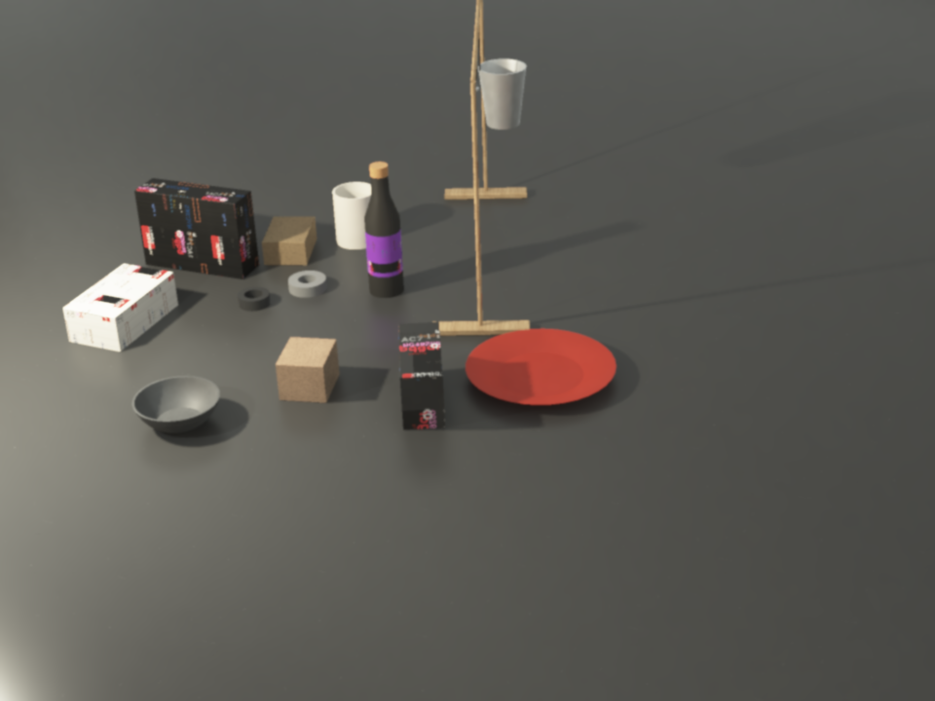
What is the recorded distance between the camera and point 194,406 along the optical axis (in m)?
2.186

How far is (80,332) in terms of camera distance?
2367 millimetres

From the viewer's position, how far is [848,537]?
186.9 centimetres

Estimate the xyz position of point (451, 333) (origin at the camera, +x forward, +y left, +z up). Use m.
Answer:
(2.361, 0.026, 0.028)

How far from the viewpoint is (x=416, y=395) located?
2.095 meters

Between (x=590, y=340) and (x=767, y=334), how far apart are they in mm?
290

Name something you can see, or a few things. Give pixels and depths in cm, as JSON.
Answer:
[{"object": "plate", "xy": [541, 366], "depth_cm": 226.2}]

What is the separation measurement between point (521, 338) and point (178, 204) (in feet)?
2.196

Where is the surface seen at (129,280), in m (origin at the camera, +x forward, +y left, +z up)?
(2.433, 0.565, 0.116)

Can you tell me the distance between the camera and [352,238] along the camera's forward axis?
2647 millimetres

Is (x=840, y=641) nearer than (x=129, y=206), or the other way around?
(x=840, y=641)

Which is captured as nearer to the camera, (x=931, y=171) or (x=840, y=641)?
(x=840, y=641)

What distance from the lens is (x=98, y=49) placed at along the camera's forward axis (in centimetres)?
373.8

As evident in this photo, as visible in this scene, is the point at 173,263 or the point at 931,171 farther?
the point at 931,171

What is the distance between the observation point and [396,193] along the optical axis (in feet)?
9.432

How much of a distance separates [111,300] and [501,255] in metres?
0.690

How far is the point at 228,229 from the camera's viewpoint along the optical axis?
2.523 meters

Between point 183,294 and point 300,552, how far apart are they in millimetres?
787
